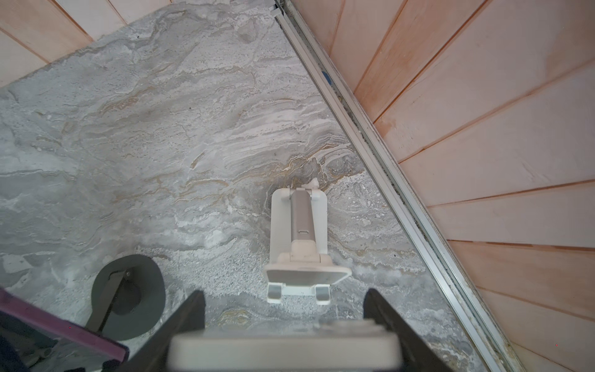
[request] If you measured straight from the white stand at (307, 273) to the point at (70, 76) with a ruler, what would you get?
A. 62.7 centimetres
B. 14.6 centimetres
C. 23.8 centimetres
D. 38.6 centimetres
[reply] D
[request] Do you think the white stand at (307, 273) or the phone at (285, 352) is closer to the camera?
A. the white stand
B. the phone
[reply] B
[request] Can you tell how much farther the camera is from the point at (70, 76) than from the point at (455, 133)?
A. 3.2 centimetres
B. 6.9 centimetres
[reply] B
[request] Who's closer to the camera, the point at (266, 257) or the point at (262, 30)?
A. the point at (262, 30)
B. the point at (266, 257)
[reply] B
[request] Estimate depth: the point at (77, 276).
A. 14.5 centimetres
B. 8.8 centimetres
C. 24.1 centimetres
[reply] C
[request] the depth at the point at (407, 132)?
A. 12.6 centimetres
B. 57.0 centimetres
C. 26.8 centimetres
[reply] C
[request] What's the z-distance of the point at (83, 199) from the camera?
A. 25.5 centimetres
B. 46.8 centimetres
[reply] A
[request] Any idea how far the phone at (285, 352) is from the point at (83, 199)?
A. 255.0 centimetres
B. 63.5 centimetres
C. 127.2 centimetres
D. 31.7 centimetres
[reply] D
